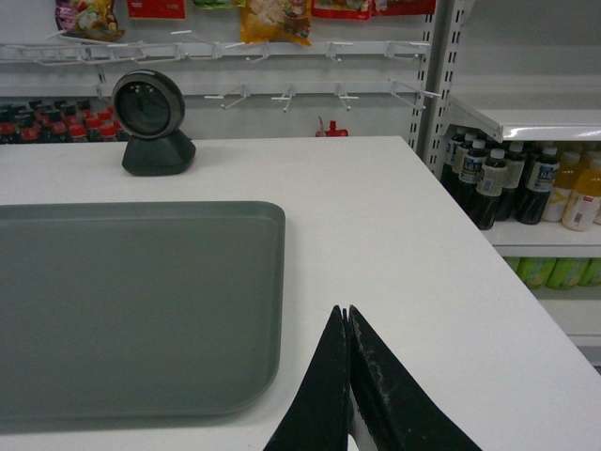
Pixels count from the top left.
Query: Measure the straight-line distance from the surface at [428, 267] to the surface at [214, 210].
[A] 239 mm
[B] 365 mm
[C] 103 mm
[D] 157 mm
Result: A
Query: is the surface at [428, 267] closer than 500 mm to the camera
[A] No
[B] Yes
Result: B
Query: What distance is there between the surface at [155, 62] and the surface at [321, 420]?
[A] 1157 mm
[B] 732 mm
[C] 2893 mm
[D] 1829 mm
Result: A
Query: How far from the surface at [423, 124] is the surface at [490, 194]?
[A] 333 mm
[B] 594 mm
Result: A
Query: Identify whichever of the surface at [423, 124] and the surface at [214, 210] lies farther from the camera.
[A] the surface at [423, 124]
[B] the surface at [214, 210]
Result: A
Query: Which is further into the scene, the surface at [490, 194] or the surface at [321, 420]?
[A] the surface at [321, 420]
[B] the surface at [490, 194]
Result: B
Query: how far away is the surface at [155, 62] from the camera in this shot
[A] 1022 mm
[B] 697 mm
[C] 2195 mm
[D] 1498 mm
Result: A
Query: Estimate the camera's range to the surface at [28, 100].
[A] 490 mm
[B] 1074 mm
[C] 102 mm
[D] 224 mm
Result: B
